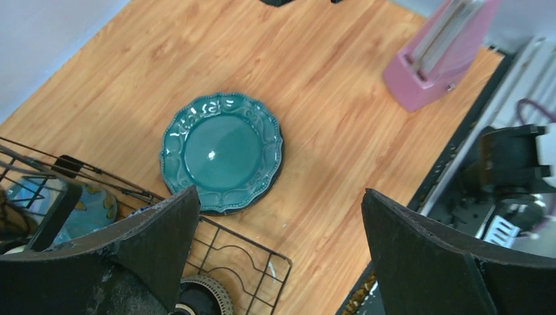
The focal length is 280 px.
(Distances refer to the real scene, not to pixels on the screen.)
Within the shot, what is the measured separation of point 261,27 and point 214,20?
103 millimetres

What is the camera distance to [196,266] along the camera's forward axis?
430 millimetres

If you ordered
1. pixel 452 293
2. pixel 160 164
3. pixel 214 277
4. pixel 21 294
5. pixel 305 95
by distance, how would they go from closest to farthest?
pixel 21 294, pixel 452 293, pixel 214 277, pixel 160 164, pixel 305 95

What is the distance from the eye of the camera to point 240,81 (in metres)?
0.540

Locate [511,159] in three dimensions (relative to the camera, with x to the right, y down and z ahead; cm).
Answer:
(26.6, 0.0, 32.5)

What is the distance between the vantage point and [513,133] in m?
0.331

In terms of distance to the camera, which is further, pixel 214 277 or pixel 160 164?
pixel 160 164

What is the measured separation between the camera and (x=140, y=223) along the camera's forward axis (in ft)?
0.306

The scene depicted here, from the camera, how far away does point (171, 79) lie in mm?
553

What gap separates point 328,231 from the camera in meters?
0.450

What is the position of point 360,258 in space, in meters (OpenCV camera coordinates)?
(0.120, 0.152, 0.434)

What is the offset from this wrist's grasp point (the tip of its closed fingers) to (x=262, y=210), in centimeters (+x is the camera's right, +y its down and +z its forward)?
(-3.2, 6.5, 31.7)

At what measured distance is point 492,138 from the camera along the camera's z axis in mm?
349

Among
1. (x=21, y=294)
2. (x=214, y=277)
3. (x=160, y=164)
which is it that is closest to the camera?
(x=21, y=294)

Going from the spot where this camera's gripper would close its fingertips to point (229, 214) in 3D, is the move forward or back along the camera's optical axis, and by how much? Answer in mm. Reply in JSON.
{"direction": "forward", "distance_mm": 295}

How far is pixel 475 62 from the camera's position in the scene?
512 millimetres

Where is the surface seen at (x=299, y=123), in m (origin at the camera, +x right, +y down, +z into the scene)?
(0.029, -0.066, 0.506)

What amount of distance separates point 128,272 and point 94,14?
0.704 m

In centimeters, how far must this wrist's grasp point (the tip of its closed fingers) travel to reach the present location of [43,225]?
21.5

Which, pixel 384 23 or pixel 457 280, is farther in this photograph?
pixel 384 23

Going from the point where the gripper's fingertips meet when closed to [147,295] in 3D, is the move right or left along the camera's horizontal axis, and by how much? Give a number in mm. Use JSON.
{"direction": "left", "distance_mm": 43}

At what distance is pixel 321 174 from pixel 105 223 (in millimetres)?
350

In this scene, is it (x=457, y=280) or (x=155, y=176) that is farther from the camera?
(x=155, y=176)

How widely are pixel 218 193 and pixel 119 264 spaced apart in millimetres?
383

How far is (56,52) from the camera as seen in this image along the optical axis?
1.875 ft

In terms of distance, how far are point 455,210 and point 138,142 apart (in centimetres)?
55.3
